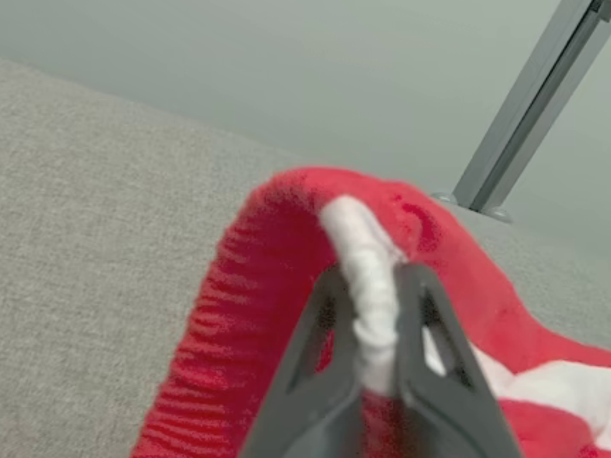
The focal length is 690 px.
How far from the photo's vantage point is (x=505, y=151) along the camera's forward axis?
0.744 metres

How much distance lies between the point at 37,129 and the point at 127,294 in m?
0.119

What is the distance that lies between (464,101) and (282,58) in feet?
0.622

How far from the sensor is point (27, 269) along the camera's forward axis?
0.828 feet

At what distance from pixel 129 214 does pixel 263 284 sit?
187 mm

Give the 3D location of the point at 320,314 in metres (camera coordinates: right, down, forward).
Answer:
(0.002, 0.012, 0.096)

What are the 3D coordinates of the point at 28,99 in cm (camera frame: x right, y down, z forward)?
(-13.3, -6.3, 35.6)

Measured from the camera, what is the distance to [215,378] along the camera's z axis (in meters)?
0.136

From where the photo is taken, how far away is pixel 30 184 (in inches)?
11.61

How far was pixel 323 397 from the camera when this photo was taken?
0.079m

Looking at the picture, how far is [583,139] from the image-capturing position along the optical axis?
0.737 metres

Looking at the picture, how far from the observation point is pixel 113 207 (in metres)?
0.300

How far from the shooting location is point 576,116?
722 mm

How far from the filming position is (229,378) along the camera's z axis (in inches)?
5.29

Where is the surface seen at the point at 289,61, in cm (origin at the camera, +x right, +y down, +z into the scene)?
(-1.4, -15.9, 66.8)
